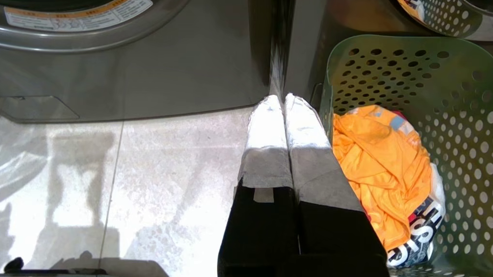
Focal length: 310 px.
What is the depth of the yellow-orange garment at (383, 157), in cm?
63.1
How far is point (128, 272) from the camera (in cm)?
65.8
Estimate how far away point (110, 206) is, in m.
0.722
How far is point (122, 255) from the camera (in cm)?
67.4
